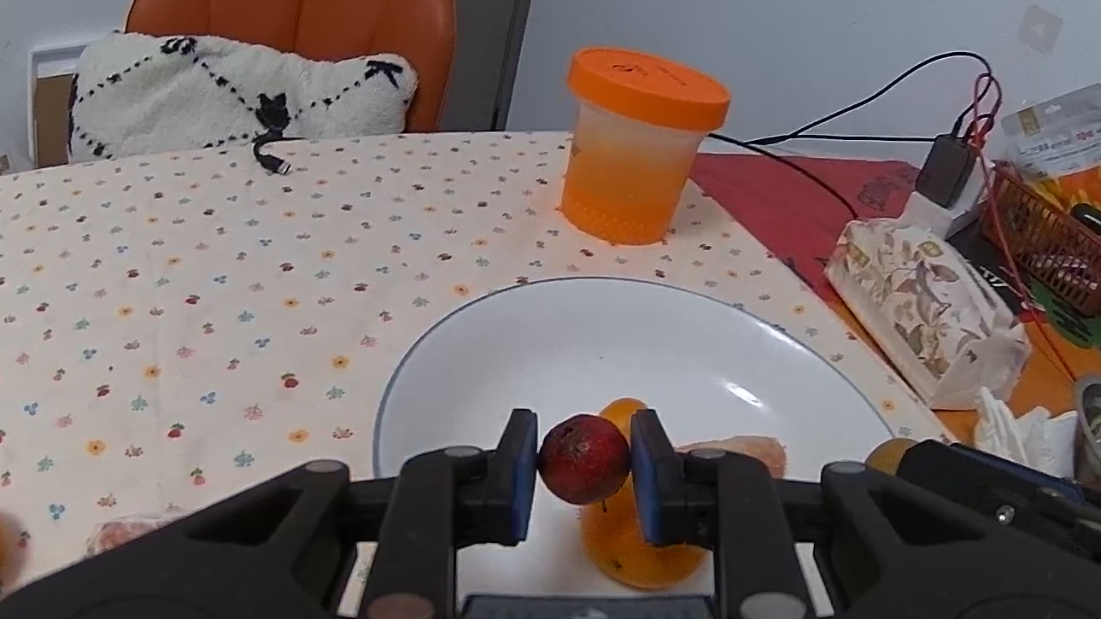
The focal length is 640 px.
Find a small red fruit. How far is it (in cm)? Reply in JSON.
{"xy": [586, 457], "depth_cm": 13.6}
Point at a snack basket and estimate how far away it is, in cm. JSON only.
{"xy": [1074, 264], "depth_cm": 52.4}
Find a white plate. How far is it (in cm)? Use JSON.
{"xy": [558, 349], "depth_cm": 27.5}
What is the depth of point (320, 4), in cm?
75.9
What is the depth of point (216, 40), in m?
0.65
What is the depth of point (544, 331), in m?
0.27
